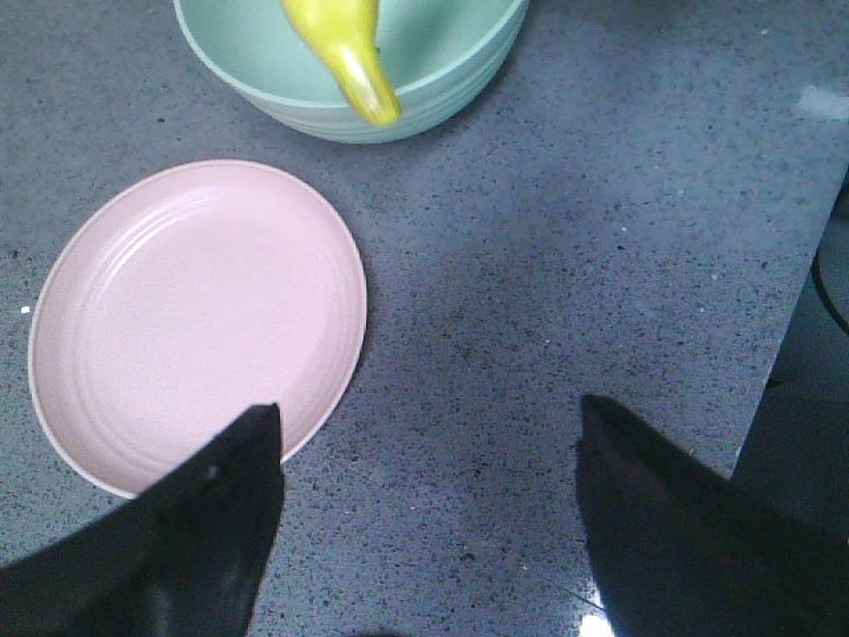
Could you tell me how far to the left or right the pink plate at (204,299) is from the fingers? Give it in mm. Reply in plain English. The arm's lateral step to align the jaws with the pink plate at (204,299) is 127 mm left.
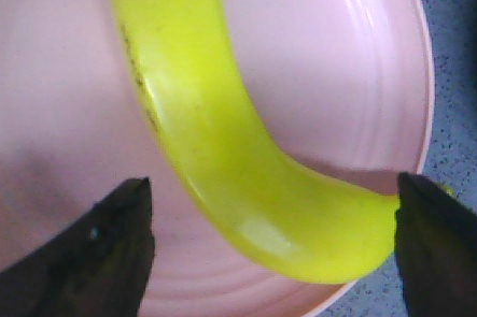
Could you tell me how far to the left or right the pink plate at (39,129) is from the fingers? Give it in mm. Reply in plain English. The arm's lateral step to align the jaws with the pink plate at (39,129) is 77 mm left.
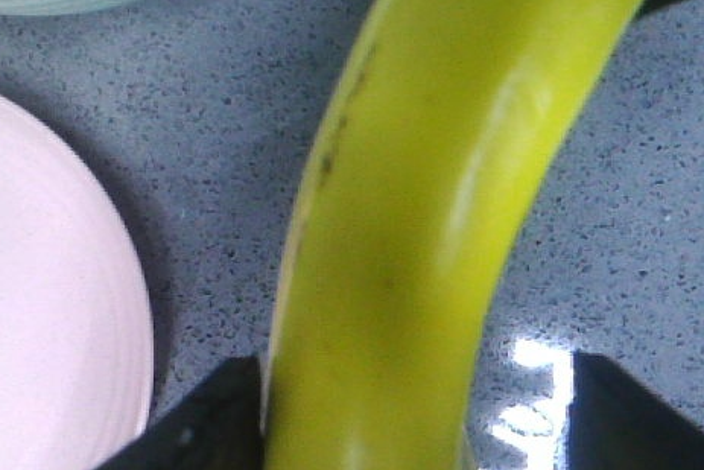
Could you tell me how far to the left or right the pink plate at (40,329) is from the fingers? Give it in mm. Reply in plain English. The arm's lateral step to align the jaws with the pink plate at (40,329) is 126 mm left.
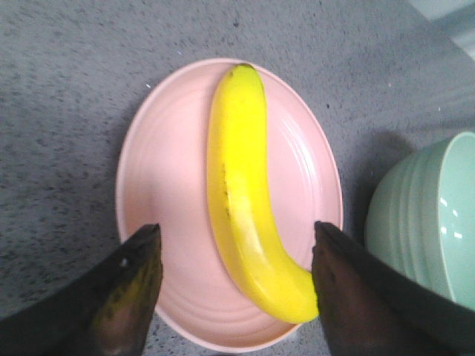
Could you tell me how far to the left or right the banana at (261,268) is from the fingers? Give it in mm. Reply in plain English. The arm's lateral step to align the jaws with the banana at (261,268) is 17 mm right.
